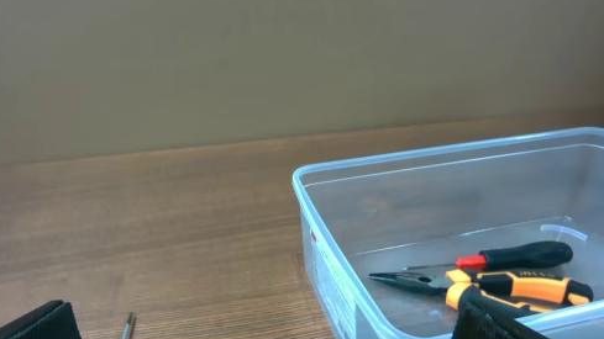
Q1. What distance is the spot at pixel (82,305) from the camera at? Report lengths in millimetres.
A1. 320 mm.

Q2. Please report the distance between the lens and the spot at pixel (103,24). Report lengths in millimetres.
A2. 504 mm.

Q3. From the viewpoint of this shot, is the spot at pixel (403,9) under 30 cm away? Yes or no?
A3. No.

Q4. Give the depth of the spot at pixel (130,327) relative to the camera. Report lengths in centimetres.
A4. 29.9 cm.

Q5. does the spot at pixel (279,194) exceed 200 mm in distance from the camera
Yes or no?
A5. Yes.

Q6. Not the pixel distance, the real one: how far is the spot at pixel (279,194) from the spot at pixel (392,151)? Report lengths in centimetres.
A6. 19.8 cm.

